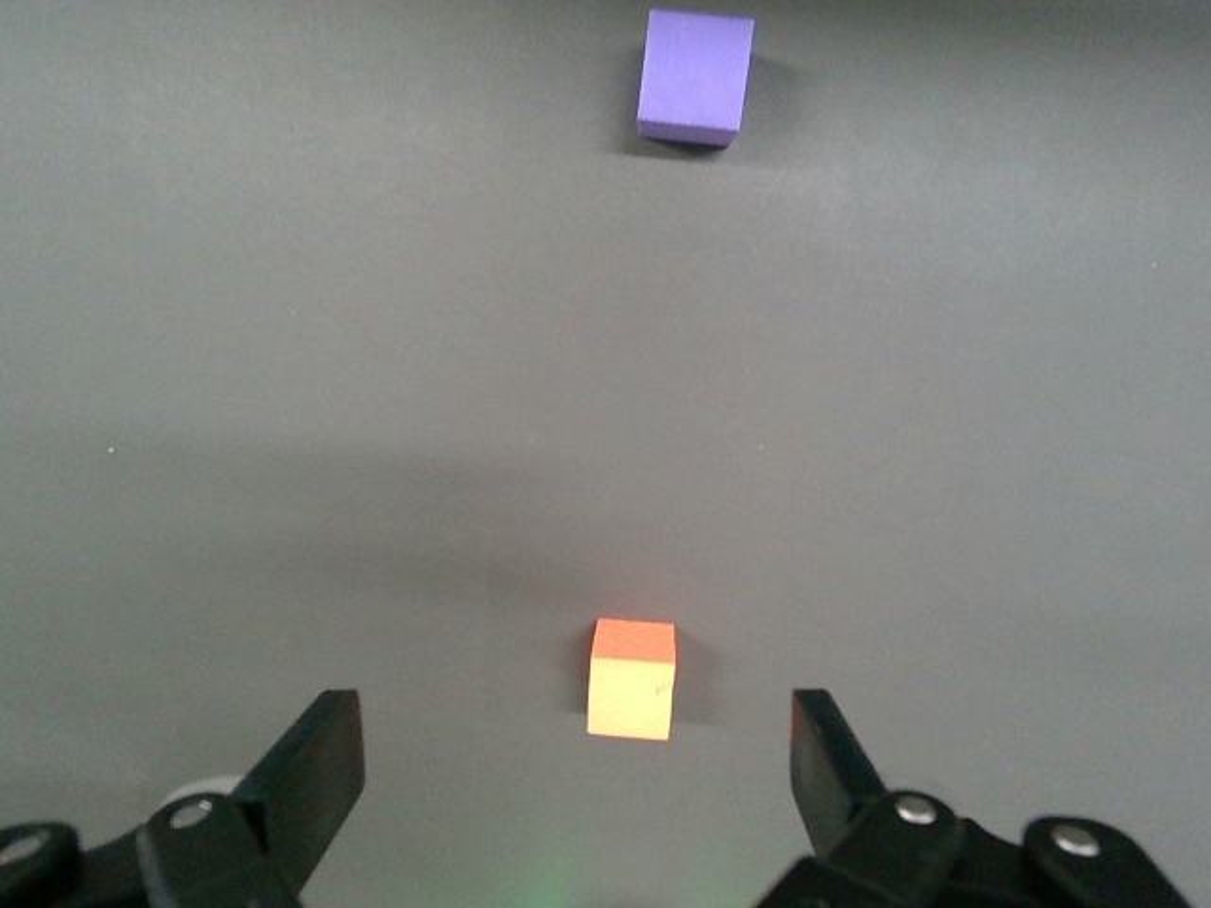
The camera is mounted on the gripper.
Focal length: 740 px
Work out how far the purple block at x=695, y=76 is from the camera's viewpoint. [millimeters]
It's about 428 millimeters away.
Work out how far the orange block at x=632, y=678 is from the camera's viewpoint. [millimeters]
It's about 519 millimeters away.
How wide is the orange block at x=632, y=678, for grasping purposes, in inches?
I'd say 2.4 inches.
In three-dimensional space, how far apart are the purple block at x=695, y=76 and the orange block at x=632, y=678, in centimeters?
My estimate is 39.3 centimeters.
